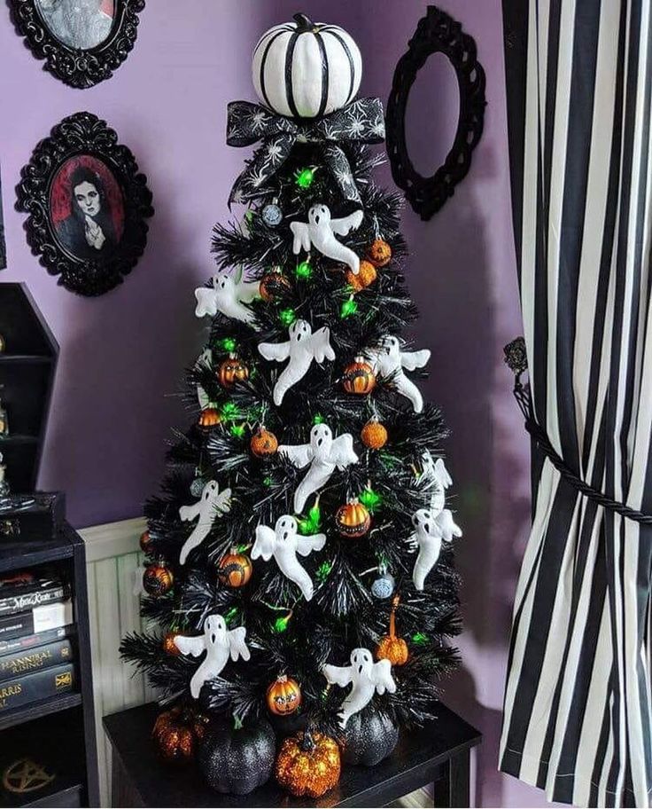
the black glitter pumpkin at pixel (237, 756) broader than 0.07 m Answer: yes
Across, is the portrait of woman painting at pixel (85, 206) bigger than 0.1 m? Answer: yes
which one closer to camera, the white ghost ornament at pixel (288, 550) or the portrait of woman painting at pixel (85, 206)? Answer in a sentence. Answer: The white ghost ornament is closer.
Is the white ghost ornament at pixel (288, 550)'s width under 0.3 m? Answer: yes
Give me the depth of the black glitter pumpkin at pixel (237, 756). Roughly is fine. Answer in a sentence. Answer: It's roughly 2.0 m from the lens.
